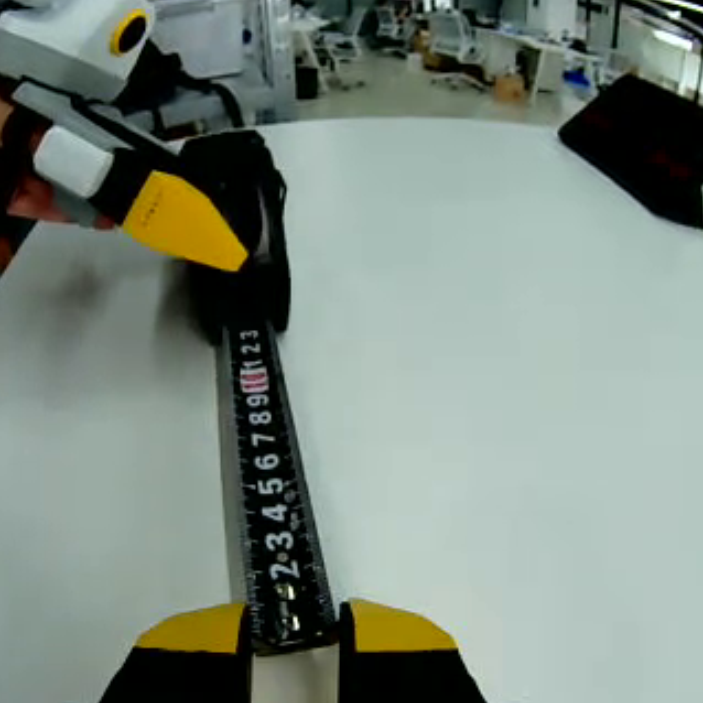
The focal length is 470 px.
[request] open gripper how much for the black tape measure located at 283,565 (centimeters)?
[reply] Around 2.2 centimeters
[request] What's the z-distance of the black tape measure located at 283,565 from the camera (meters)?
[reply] Around 0.121 meters
